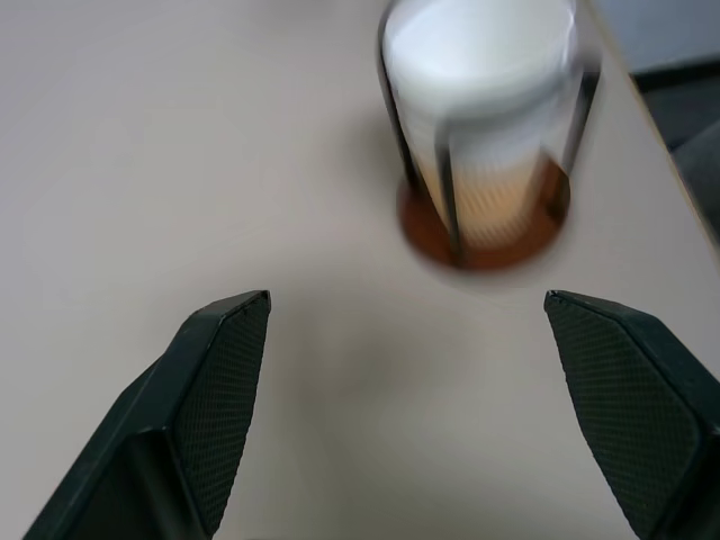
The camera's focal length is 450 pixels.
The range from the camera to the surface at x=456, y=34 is 0.174m.
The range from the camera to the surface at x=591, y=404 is 0.084m.
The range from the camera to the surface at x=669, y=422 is 0.062m.
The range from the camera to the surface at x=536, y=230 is 0.260m.
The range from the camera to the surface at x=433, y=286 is 0.261m.
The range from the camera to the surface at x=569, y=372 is 0.094m.
